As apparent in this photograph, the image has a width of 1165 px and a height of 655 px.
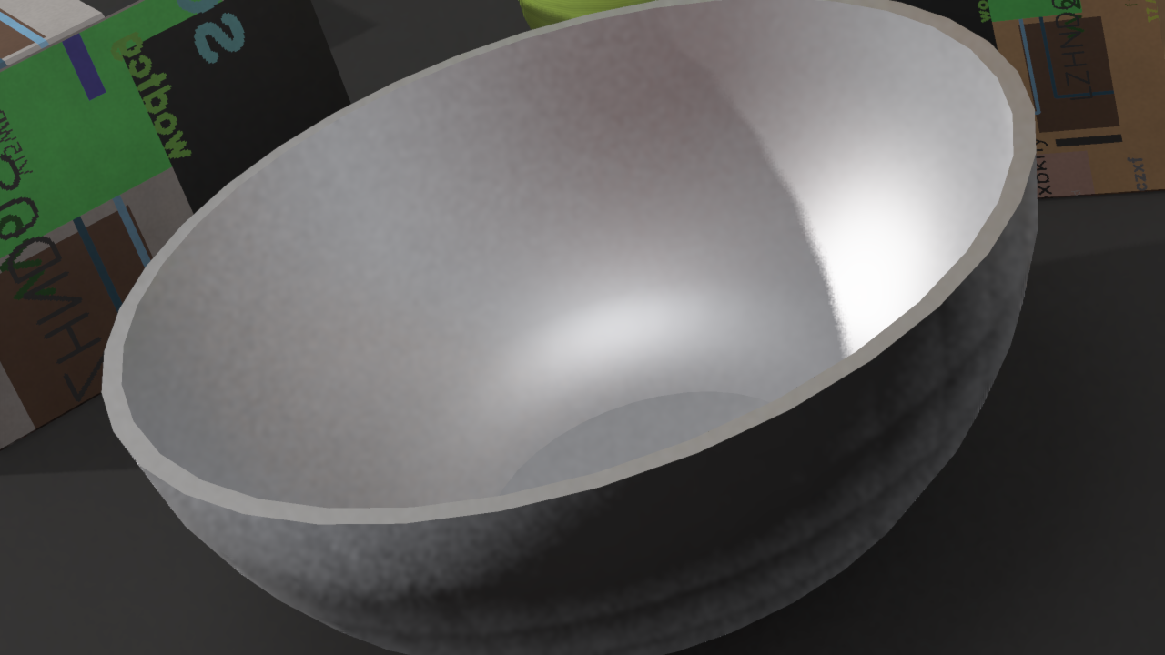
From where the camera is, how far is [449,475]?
1.109ft

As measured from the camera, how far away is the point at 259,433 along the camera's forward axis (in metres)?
0.322

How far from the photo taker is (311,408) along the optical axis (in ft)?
1.095

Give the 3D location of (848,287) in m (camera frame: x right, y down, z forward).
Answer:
(0.044, -0.007, 0.334)

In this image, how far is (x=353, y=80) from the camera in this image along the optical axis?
0.507 m

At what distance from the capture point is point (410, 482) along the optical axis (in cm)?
33.4

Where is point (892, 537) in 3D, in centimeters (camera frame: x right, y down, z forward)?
(4.6, 3.1, 30.2)

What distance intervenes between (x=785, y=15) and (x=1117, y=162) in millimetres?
68

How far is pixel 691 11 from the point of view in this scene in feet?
1.127

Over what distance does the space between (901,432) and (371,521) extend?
0.215ft

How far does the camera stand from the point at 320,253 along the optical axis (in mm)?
345

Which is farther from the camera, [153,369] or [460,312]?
[460,312]

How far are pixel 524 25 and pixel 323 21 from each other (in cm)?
7.0

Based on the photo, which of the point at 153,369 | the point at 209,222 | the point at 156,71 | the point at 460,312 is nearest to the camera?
the point at 153,369

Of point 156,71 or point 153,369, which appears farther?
point 156,71

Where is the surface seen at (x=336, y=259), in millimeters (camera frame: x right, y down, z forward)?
(-42, -11, 346)

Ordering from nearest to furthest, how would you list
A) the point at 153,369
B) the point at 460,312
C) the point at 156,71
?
the point at 153,369, the point at 460,312, the point at 156,71

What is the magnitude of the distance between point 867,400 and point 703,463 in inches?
0.88

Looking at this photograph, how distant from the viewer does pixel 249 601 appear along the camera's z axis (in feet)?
1.099

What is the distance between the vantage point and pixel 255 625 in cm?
32.9

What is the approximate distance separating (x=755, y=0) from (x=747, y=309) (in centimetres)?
5.2

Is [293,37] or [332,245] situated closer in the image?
[332,245]

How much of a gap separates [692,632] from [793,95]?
0.364 feet
